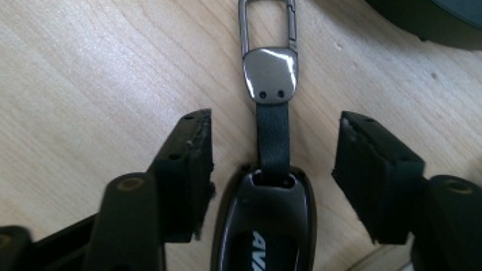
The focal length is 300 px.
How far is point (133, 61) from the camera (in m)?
0.117
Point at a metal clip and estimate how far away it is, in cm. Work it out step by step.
Pixel: (270, 63)
Edge pixels: (241, 47), (296, 44)
Apparent span = √((296 − 241)² + (47 − 44)²) = 55 px
Real span ≈ 2.0 cm
Distance = focal length × real span ÷ apparent span = 300 × 2.0 ÷ 55 = 10.9 cm
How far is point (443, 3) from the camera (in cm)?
11.0
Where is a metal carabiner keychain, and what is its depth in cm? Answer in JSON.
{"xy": [264, 237], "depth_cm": 11.0}
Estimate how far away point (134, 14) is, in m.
0.113
